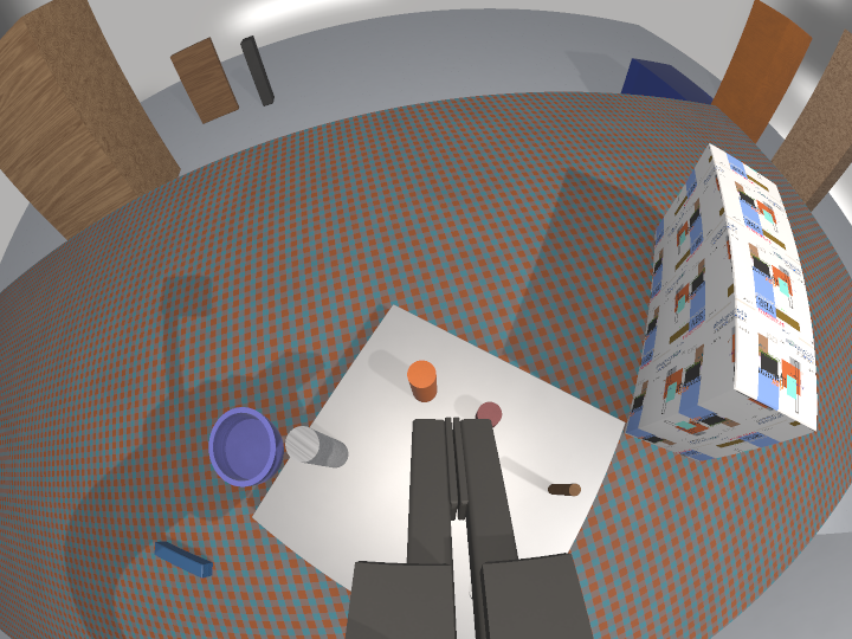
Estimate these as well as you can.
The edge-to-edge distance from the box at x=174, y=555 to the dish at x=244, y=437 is 7.5 cm.
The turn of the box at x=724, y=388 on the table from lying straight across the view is 65°.
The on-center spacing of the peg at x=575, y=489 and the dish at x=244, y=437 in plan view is 21.6 cm.
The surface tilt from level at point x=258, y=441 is 0°.
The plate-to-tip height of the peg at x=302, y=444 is 5.8 cm.
